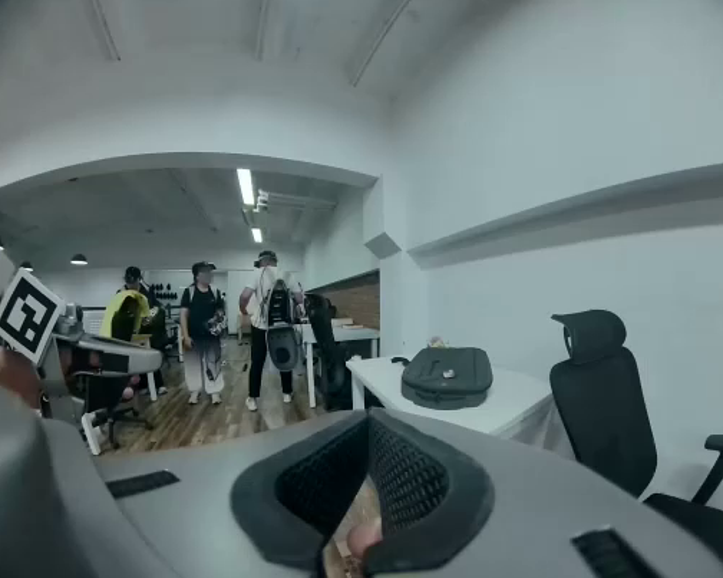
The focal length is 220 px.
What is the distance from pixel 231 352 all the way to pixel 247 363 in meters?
1.010

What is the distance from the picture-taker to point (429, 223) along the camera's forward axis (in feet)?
4.561

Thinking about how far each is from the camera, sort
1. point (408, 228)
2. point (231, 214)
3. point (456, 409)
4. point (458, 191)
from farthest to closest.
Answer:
point (231, 214)
point (408, 228)
point (458, 191)
point (456, 409)

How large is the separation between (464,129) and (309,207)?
9.491 ft

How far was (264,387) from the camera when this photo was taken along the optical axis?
7.753 feet

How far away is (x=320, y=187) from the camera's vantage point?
11.212ft

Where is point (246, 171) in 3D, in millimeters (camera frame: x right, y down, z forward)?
(-1495, -1523, 2466)

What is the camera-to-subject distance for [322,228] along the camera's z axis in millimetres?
4316

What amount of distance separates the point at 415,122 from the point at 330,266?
2568 mm

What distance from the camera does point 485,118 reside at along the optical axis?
924mm

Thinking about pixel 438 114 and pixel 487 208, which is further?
pixel 438 114

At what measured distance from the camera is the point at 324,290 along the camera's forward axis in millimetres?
4390

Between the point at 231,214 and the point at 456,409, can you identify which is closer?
the point at 456,409

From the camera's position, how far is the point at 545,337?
806mm

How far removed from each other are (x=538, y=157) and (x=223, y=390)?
3.335 meters

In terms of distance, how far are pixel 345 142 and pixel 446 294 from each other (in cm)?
144.6

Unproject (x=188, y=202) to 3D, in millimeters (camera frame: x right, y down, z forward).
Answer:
(-3619, -1826, 3757)

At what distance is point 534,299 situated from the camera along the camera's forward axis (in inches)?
34.54

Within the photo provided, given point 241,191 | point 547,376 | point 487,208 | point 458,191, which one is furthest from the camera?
point 241,191

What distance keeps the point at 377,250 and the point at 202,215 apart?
475.0cm

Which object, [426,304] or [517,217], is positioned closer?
[517,217]

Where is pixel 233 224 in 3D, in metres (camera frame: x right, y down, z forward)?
(-3.382, -1.718, 5.212)

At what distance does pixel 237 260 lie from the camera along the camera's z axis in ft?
17.403
